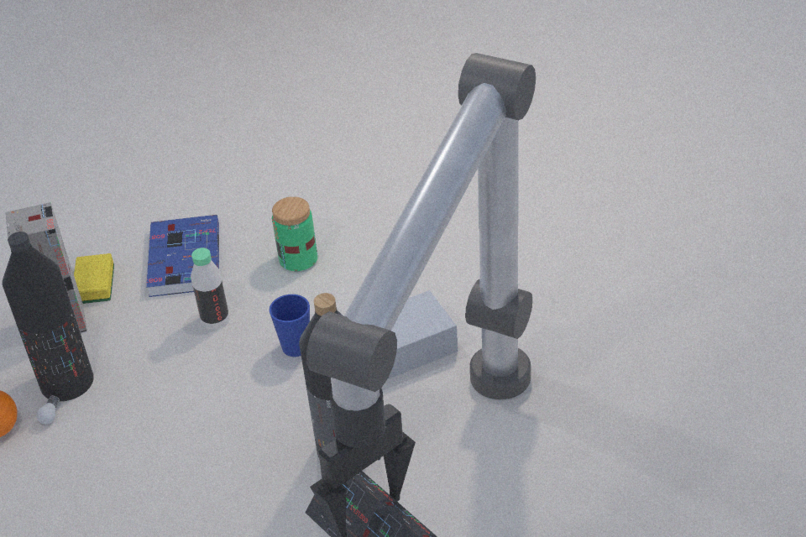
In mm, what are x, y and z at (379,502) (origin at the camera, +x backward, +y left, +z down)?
(-1687, 30, 303)

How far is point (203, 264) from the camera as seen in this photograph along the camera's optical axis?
2123mm

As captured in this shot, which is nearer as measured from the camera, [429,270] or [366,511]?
[366,511]

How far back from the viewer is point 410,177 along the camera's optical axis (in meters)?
2.487

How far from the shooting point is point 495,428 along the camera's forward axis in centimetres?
200.6

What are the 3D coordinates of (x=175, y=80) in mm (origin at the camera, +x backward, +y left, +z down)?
(-2791, 487, -404)

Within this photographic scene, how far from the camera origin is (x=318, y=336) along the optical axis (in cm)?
148.5

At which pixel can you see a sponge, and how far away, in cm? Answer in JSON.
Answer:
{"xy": [94, 277], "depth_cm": 228.4}

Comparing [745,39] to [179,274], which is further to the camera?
[745,39]

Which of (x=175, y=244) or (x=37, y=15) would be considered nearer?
(x=175, y=244)

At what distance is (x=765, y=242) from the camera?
7.501 ft

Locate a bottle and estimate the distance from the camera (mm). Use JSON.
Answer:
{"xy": [46, 321], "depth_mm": 1992}

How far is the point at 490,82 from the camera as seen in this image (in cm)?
168.3

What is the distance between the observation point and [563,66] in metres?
2.736

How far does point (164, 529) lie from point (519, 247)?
808mm

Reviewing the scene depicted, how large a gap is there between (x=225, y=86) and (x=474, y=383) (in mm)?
1029

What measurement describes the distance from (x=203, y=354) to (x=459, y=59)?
3.160 feet

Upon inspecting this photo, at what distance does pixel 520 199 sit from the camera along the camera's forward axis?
95.17 inches

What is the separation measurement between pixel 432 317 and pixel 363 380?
0.650 metres
